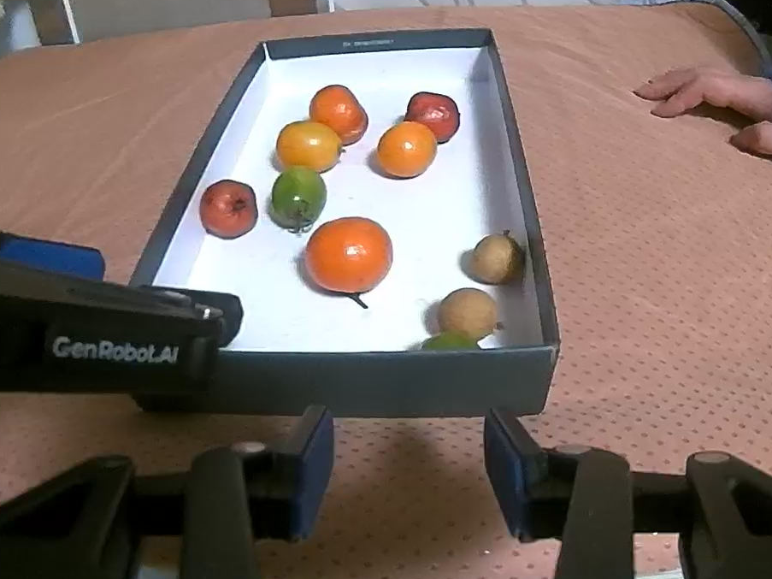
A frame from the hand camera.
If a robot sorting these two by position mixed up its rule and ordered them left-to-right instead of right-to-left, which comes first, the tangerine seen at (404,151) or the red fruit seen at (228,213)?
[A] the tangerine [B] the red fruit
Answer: [B]
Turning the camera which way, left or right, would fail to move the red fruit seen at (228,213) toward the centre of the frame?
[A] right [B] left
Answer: [A]
